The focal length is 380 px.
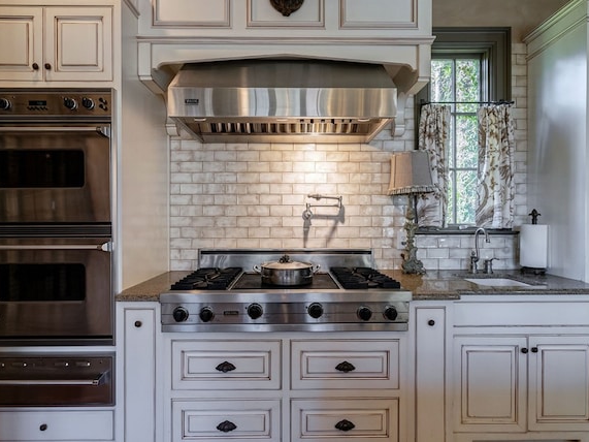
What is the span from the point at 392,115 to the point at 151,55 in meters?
1.34

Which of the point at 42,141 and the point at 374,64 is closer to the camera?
the point at 42,141

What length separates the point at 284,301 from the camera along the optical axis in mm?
1823

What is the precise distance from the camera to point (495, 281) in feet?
8.14

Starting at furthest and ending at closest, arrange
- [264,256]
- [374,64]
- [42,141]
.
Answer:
[264,256]
[374,64]
[42,141]

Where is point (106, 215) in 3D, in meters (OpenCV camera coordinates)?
(-0.92, -0.03, 1.84)

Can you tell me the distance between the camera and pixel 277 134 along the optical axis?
2.48m

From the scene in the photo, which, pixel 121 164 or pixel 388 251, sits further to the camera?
pixel 388 251

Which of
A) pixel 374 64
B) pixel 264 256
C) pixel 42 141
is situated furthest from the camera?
pixel 264 256

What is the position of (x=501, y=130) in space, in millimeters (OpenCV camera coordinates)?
(1422, -619, 2596)

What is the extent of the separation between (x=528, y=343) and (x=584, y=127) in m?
1.28

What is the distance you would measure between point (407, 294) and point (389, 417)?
614mm

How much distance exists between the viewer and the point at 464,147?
2.72 meters

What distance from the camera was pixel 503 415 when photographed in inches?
76.1

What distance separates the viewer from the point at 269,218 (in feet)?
8.46

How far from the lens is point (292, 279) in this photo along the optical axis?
1993 millimetres

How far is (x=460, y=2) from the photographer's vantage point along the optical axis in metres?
2.66

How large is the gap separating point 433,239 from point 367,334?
1.09 meters

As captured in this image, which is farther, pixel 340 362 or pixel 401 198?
pixel 401 198

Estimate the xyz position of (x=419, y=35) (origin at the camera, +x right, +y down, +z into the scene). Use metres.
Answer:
(0.68, -1.00, 2.05)

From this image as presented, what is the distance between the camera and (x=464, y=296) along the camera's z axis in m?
1.93

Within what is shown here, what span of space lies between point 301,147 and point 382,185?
609mm

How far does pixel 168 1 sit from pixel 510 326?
8.18ft
